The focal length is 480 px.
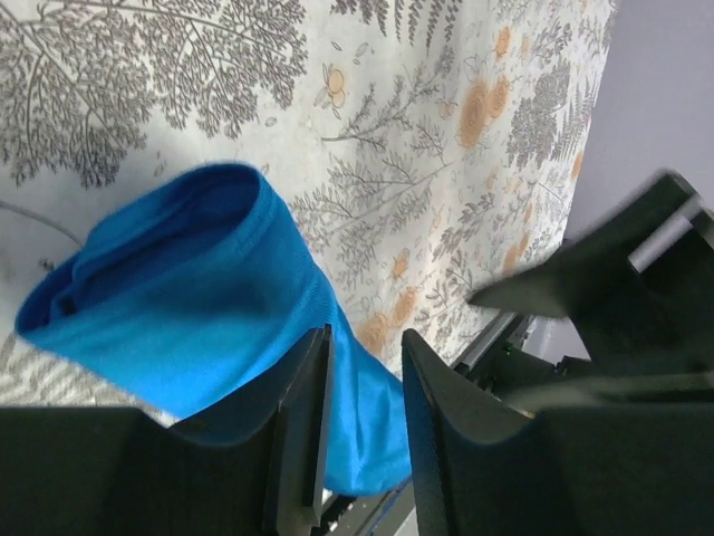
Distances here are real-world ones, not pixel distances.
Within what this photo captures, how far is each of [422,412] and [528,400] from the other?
0.486 feet

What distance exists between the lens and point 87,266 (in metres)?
0.131

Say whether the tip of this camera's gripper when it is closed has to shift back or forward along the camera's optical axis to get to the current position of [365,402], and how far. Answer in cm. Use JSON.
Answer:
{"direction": "forward", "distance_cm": 10.3}

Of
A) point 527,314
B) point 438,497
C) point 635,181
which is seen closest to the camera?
point 438,497

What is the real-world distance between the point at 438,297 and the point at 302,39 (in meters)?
0.240

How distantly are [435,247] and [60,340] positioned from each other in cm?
26.0

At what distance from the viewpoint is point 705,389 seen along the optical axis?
0.653 ft

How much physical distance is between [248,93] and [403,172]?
12.4cm

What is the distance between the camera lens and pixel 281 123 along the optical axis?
0.192 metres

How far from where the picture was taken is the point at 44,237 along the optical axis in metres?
0.134

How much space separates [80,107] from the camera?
0.132 metres

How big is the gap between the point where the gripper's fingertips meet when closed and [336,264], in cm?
10.7

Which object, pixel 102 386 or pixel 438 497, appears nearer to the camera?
pixel 438 497

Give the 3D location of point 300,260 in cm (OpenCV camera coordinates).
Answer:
(-1.9, -0.2, 16.3)

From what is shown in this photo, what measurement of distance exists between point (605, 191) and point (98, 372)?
74.1cm

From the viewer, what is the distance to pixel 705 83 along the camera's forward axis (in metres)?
0.580

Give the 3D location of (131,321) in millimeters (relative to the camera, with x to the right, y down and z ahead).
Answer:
(-62, 15, 133)

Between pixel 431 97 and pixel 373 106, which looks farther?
pixel 431 97

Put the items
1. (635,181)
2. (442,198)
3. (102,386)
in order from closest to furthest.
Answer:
(102,386) → (442,198) → (635,181)

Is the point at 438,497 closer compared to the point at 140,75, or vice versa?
the point at 438,497

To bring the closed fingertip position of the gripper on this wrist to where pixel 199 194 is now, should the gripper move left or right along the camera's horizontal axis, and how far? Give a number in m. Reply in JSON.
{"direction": "left", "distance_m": 0.047}

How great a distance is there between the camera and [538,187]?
51.5 cm

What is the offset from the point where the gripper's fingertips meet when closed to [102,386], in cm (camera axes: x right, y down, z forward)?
(-8.8, 2.0, 1.5)

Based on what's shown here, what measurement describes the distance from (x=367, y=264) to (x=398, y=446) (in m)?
0.111

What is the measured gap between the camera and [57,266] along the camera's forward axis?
13.9cm

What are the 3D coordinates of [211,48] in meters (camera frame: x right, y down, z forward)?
(-0.047, -0.071, 0.158)

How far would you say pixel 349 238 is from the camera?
0.835 ft
